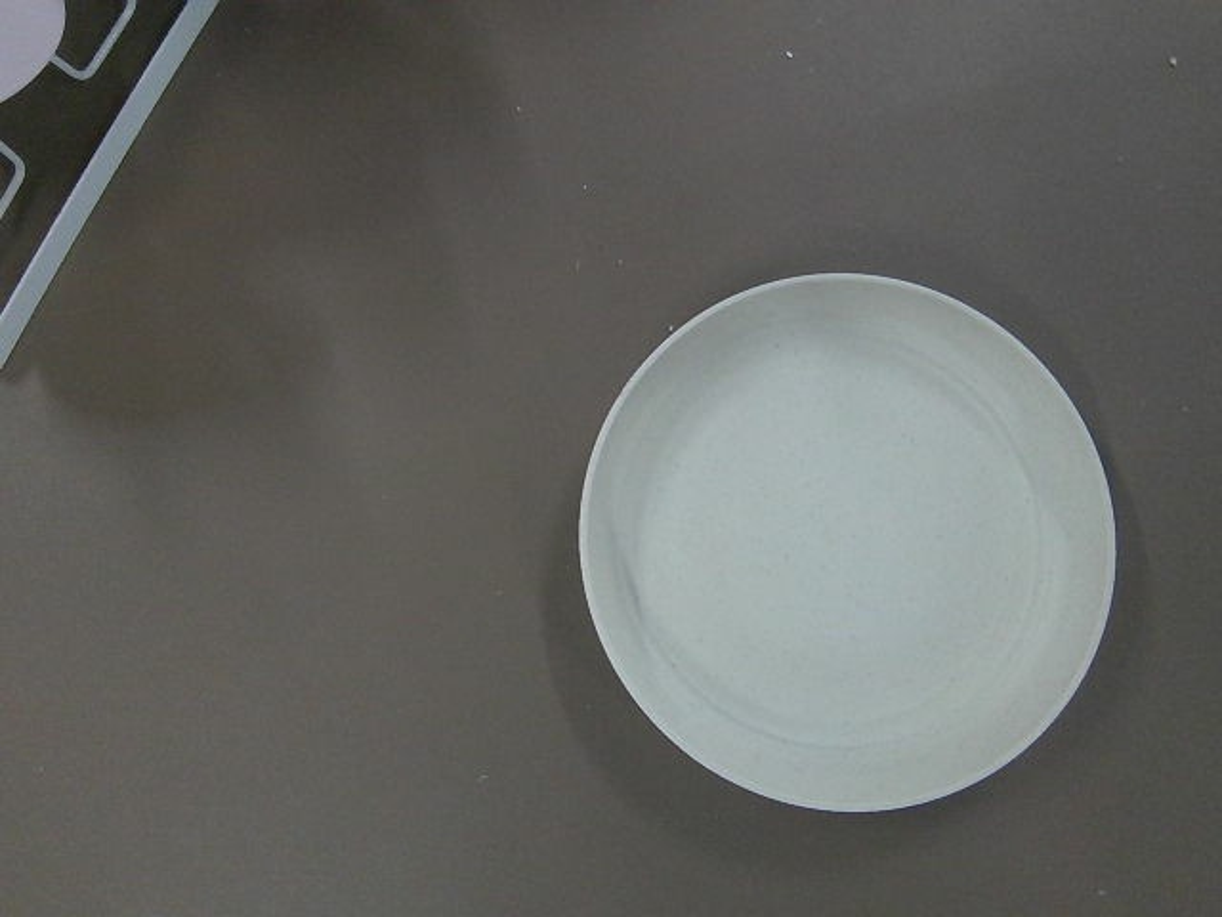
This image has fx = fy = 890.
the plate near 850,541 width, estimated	20.7 centimetres.
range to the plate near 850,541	35.5 centimetres.
